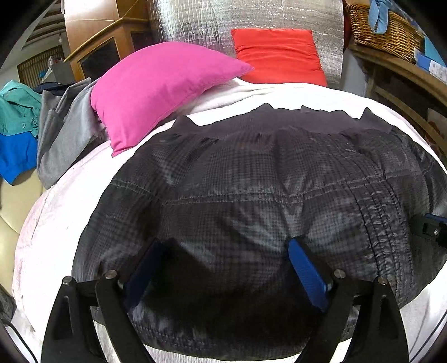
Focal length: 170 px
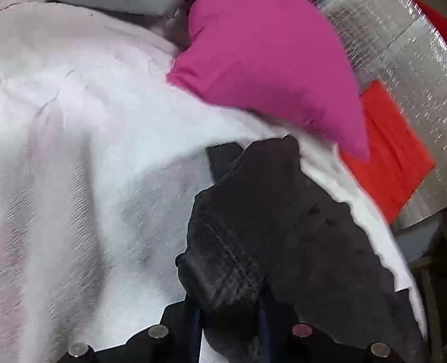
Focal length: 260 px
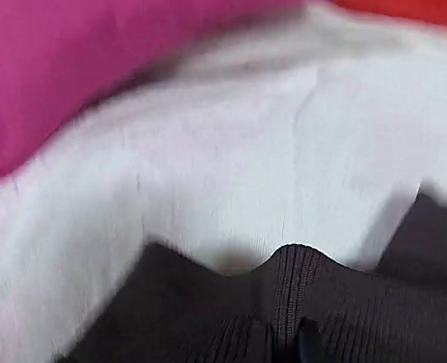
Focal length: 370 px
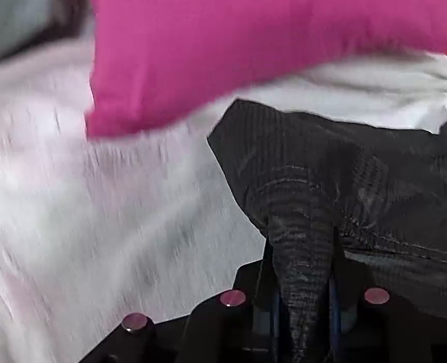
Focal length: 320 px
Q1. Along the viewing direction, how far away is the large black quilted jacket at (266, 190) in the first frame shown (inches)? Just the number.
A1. 4.9

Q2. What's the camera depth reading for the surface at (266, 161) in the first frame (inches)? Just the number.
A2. 5.6

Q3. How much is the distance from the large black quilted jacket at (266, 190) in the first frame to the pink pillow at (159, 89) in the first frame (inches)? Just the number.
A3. 12.5

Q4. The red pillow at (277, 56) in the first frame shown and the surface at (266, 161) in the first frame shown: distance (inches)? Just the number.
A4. 26.9

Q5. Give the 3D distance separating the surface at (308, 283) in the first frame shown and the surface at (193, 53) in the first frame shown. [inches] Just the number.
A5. 19.5

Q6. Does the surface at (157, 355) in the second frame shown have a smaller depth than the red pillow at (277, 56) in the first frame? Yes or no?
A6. yes

